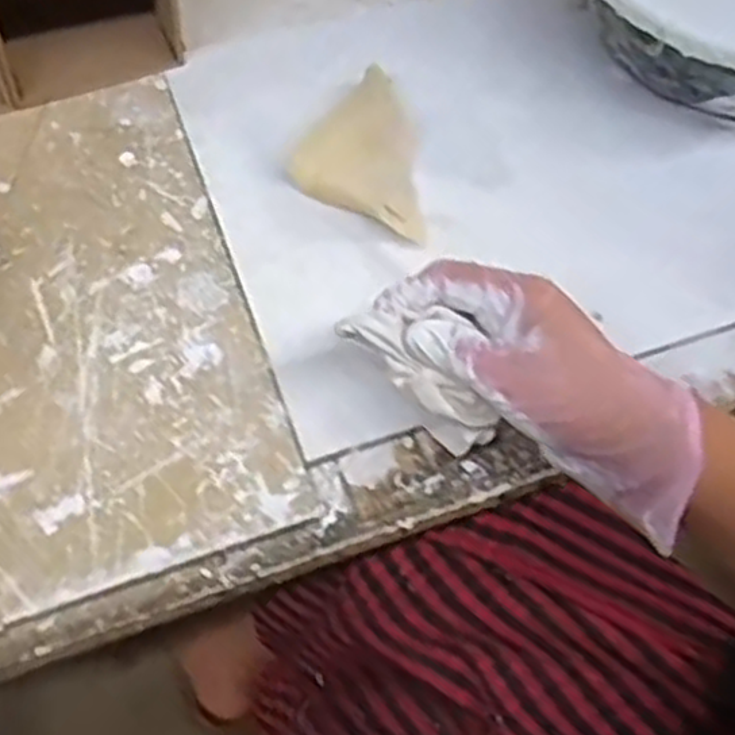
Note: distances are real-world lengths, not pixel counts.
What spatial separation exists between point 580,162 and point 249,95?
20.9 cm

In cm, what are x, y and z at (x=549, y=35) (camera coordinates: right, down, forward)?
(12.2, -22.3, 58.4)

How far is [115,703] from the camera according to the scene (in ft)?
3.345

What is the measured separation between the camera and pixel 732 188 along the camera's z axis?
1.739 feet

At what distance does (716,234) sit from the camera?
0.514m

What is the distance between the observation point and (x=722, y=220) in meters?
0.518

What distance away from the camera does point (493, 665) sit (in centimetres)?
50.5

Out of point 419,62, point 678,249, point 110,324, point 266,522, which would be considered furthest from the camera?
point 419,62

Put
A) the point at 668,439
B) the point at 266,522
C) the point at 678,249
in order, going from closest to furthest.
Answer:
the point at 668,439, the point at 266,522, the point at 678,249

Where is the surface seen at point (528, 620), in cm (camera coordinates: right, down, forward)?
(7.9, 12.3, 48.2)

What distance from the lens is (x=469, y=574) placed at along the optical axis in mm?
501

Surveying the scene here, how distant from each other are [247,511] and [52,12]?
13.96 inches

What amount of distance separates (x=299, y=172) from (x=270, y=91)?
0.080m

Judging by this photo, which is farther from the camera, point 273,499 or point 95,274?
point 95,274

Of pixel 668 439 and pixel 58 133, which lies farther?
pixel 58 133

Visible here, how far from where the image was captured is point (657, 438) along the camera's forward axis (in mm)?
380

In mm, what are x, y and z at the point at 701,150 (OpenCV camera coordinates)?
(203, -133, 545)

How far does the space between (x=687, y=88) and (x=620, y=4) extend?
70mm

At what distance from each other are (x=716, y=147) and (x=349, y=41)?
244 mm

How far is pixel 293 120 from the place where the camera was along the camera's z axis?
53.8cm

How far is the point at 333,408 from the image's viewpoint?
448 mm

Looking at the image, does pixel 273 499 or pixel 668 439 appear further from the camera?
pixel 273 499

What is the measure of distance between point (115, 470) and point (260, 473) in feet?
0.221
